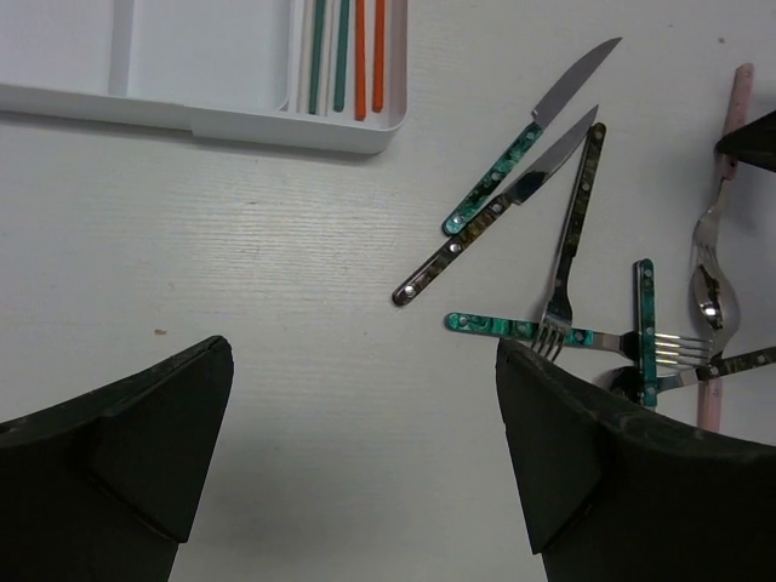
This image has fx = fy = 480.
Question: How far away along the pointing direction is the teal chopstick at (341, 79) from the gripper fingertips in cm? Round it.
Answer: 25 centimetres

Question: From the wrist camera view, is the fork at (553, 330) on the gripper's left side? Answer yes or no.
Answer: no

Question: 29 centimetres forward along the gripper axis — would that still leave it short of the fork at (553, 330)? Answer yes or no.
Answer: no

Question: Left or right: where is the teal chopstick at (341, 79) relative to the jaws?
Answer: left

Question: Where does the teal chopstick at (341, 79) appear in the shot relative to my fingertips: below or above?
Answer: above

